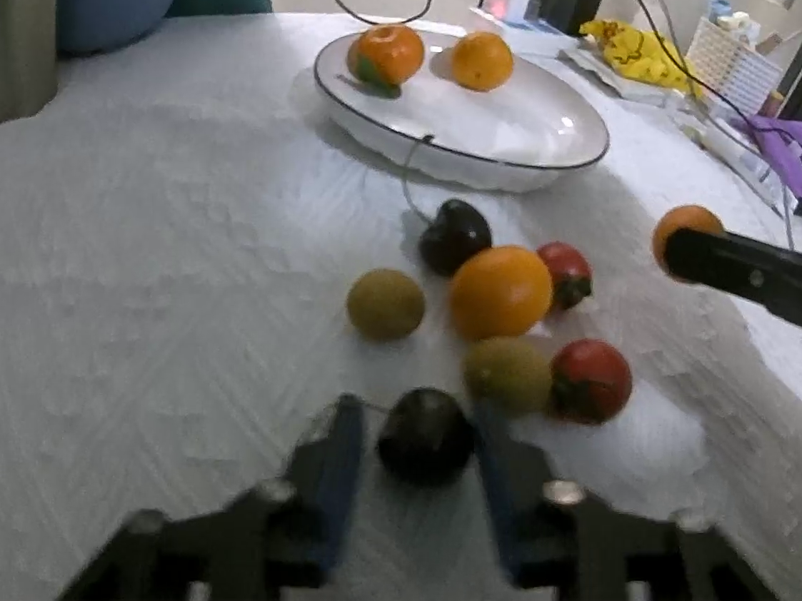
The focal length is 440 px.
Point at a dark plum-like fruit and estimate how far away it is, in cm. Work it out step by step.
Position in the image: (427, 437)
Edge pixels: (395, 476), (457, 402)
Apparent span = sqrt((457 - 395)^2 + (476 - 402)^2) = 97 px
Physical span ≈ 2.6 cm
Depth = focal length * physical span / apparent span = 440 * 2.6 / 97 = 11.8 cm
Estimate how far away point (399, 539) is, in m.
0.11
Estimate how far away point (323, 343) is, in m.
0.14
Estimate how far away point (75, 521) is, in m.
0.08
